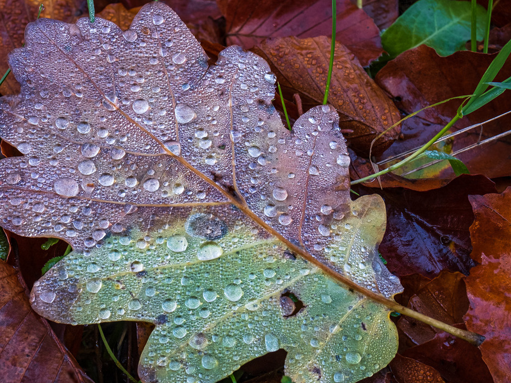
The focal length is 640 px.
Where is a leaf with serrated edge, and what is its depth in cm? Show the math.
Pixel: (187, 203)
Edge pixels: (12, 65), (388, 360)
Span in pixels = sqrt((388 - 12)**2 + (360 - 65)**2) = 478 px
Actual span ~ 10.8 cm
Depth = focal length * actual span / span in pixels = 640 * 10.8 / 478 = 14.5 cm
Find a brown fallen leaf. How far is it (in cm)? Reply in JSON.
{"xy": [21, 366], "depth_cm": 13.6}
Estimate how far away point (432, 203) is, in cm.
16.2
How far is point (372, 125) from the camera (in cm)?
16.8
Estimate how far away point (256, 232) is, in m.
0.144
